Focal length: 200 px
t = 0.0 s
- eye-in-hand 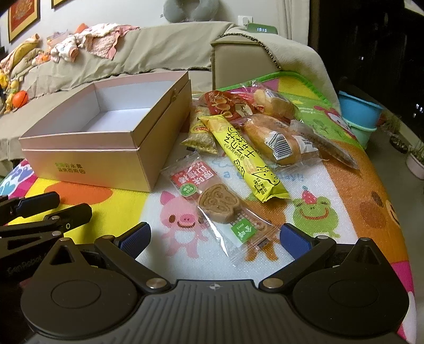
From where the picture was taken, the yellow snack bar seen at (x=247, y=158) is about nineteen centimetres away.
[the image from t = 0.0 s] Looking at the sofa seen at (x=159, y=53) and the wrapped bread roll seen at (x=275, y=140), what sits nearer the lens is the wrapped bread roll.
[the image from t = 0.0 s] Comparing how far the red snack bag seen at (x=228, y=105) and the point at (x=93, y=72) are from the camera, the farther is the point at (x=93, y=72).
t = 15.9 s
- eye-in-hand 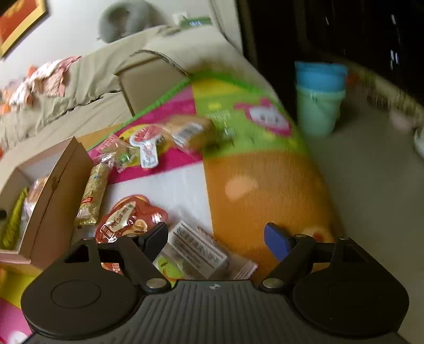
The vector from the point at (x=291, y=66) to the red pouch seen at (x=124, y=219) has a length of one hundred centimetres.
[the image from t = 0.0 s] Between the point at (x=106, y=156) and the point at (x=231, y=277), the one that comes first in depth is the point at (x=231, y=277).
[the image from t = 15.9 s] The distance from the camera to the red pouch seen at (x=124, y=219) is eighteen centimetres.
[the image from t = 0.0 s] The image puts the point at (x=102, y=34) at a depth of seventy-eight centimetres.
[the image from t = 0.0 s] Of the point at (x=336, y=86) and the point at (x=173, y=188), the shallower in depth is the point at (x=173, y=188).
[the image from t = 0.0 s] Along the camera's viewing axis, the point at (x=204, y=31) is seventy-nine centimetres out.
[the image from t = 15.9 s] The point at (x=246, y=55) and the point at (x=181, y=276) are seventy-three centimetres apart.
